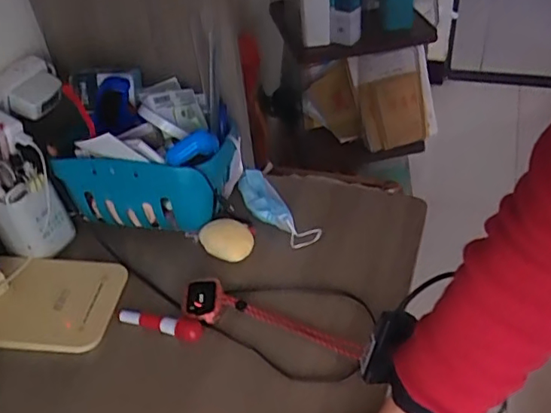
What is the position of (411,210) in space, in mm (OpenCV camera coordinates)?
(189, 6, 766)

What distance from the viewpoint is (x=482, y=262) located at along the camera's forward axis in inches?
15.29

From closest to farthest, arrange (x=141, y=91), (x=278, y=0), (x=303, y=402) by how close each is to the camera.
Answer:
(x=303, y=402) < (x=141, y=91) < (x=278, y=0)

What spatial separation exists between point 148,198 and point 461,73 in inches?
84.73

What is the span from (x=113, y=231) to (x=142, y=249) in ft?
0.184

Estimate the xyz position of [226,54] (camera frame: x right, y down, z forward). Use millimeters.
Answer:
(-65, -203, 738)

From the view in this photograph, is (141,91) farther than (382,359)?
Yes

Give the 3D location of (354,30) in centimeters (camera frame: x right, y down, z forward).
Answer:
(19.3, -42.7, 133.8)

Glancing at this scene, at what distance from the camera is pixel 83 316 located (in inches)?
25.87

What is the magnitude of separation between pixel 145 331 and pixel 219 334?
8.8cm

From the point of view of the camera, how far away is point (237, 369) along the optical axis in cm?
59.4

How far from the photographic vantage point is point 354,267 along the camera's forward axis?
0.692m

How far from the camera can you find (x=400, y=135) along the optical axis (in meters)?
1.539

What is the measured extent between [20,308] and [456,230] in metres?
2.116

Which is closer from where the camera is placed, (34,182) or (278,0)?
(34,182)

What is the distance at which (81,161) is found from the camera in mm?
675

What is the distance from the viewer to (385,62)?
4.673 ft

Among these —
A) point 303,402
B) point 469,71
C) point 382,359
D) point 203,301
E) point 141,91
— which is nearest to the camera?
point 382,359

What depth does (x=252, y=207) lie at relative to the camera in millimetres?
747

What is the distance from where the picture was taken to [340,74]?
61.14 inches

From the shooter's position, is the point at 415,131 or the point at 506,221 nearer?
the point at 506,221

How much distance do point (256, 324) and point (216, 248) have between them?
119mm

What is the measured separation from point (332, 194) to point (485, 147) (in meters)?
1.899
